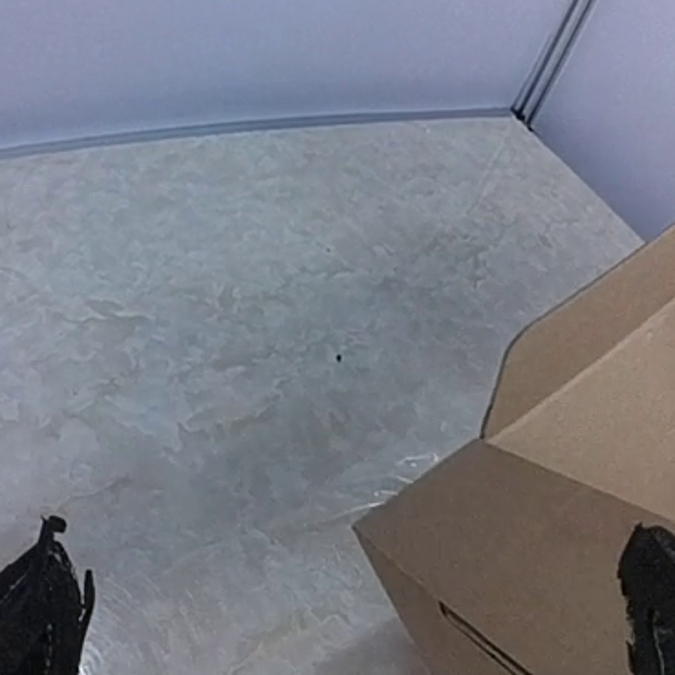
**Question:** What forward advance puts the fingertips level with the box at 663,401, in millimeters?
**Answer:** 156 mm

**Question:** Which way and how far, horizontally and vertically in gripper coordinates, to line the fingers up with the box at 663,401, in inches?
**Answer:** right 6.0 in and down 3.8 in

